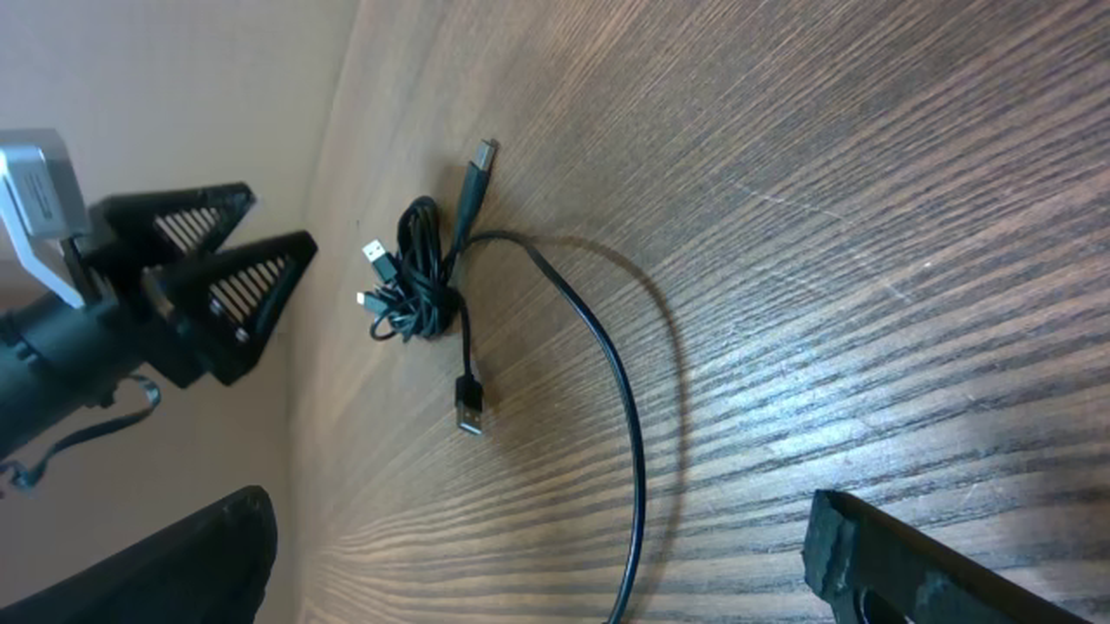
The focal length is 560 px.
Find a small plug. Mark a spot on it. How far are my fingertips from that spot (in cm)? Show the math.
Where the fingertips would meet: at (548, 517), depth ≈ 9.5 cm
Small plug: at (469, 389), depth ≈ 28.6 cm
Ahead = object depth - fingertip depth = 28.6 - 9.5 = 19.1 cm
Right of the fingertips ≈ -4.0 cm
Down from the fingertips ≈ 0.5 cm
Distance = sqrt(ahead^2 + right^2 + down^2) = sqrt(19.1^2 + (-4.0)^2 + 0.5^2) = 19.5 cm
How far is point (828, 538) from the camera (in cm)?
9.1
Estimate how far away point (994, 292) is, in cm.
10.0
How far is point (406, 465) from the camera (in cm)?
38.5
